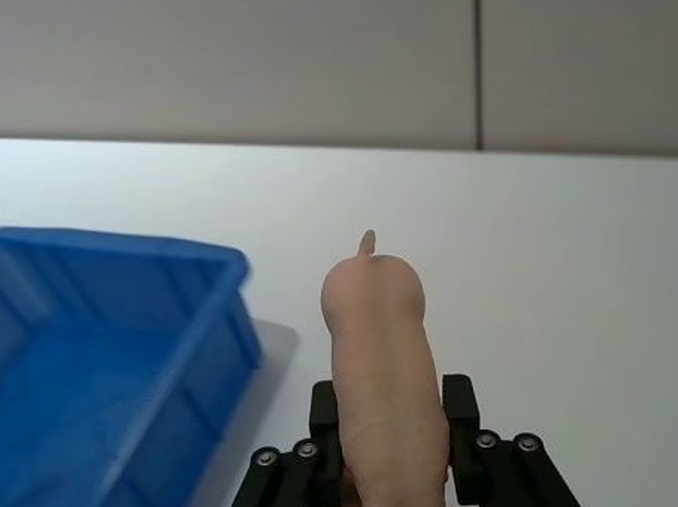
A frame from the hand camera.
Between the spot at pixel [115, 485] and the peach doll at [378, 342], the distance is 13 cm.
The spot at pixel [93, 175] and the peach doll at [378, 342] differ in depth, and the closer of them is the peach doll at [378, 342].
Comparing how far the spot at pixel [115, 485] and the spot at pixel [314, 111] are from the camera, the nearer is the spot at pixel [115, 485].
